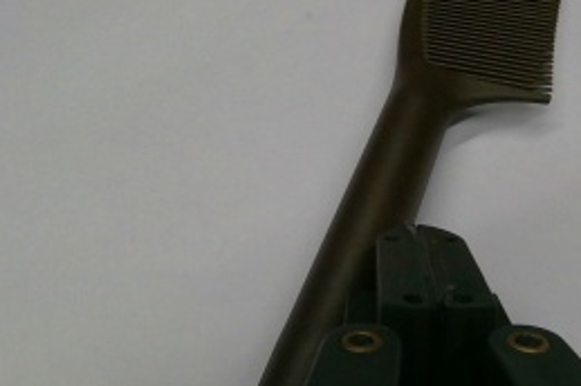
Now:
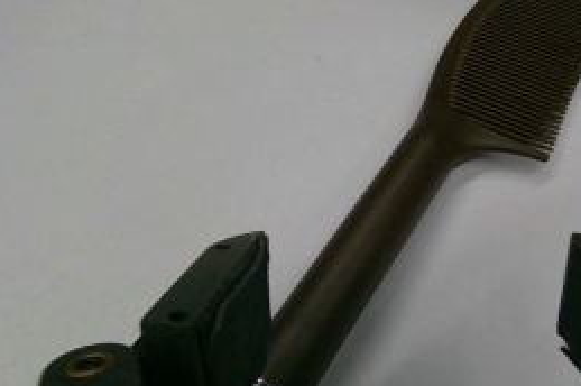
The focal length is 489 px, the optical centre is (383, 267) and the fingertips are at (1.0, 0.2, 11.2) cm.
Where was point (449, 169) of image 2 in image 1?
[445, 128]
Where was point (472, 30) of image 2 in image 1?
out of view
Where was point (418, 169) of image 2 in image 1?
[413, 131]
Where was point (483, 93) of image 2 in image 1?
[459, 44]
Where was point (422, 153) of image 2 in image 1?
[415, 113]
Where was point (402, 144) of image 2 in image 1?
[386, 112]
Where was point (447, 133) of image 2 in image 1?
[434, 90]
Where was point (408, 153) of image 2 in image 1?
[398, 116]
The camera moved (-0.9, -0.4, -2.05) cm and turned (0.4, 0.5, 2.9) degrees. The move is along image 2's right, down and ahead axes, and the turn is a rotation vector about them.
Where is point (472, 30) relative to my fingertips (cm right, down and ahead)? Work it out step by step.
Match in image 1: out of view, so can't triangulate
Estimated depth ≈ 18.5 cm
Right of the camera = (x − centre x) × depth ÷ focal length = (472 − 383) × 18.5 ÷ 489 = 3.4 cm
Down from the camera = (y − centre y) × depth ÷ focal length = (30 − 267) × 18.5 ÷ 489 = -9.0 cm
From the fingertips = (right, down, depth) − fingertips = (3.4, -9.0, 18.5) − (1.0, 0.2, 11.2) = (2.4, -9.2, 7.3) cm
Would the fingertips close on that exact spot? no
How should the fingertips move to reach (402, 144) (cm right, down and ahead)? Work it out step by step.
Match in image 1: (386, 112)
Lens distortion: small
Without the rotation = (386, 112) rotated by (-0.4, -0.5, -2.9) degrees = (374, 116)
Shift in x = 374 − 402 = -28 px
Pixels from centre = 374 − 383 = -9 px
Depth = (focal length × move right − pixels from centre × move ahead) ÷ shift = (489 × (-0.9) − (-9) × (-2.05)) ÷ (-28) = (-440.1 − 18.45) ÷ (-28) = -458.55 ÷ (-28) = 16.4 cm
Right of the camera = (x − centre x) × depth ÷ focal length = (402 − 383) × 16.4 ÷ 489 = 0.6 cm
Down from the camera = (y − centre y) × depth ÷ focal length = (144 − 267) × 16.4 ÷ 489 = -4.1 cm
From the fingertips = (right, down, depth) − fingertips = (0.6, -4.1, 16.4) − (1.0, 0.2, 11.2) = (-0.4, -4.3, 5.2) cm
Would the fingertips close on that exact spot? no
